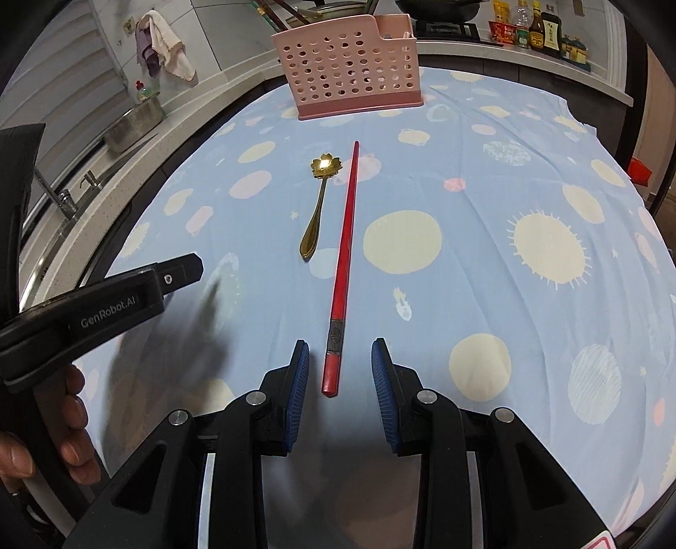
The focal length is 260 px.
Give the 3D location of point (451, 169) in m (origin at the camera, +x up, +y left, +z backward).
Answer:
(0.098, -0.096, -0.193)

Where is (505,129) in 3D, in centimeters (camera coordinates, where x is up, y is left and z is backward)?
(18.3, -19.6, -22.3)

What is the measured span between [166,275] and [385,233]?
13.7 centimetres

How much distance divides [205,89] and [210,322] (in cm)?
93.6

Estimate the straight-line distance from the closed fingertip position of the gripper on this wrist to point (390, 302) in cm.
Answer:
3.9

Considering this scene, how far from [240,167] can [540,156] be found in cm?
33.8

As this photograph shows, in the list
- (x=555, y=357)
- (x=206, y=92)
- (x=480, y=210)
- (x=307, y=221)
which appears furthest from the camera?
(x=206, y=92)

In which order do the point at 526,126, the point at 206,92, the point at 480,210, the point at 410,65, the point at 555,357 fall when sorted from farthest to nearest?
the point at 206,92 → the point at 410,65 → the point at 526,126 → the point at 480,210 → the point at 555,357

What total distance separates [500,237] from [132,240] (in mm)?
407

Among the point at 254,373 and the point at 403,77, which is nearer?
the point at 254,373

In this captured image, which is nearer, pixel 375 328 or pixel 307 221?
pixel 375 328

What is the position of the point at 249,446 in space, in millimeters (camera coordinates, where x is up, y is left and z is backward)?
(-43, 24, -57)

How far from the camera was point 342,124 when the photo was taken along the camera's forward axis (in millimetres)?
284

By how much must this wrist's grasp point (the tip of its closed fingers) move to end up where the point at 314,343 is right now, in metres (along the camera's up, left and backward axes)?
(0.004, 0.014, -0.008)

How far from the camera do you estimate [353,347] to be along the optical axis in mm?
131

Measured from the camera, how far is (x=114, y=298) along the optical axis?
6.9 centimetres

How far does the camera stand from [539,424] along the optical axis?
0.084 metres

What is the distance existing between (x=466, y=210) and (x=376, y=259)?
0.251 feet

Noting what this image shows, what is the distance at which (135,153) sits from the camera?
38.8 centimetres

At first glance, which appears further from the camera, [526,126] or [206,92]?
[206,92]

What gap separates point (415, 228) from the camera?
16.6 cm

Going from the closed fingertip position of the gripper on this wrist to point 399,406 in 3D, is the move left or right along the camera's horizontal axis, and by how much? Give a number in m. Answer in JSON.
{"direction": "right", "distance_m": 0.018}

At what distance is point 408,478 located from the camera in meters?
0.089

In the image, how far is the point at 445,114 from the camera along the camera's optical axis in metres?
0.259

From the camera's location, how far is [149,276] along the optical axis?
85mm

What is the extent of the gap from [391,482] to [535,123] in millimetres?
409

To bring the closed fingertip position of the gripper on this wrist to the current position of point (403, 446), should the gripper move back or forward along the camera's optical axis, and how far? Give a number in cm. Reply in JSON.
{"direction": "back", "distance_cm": 6.5}
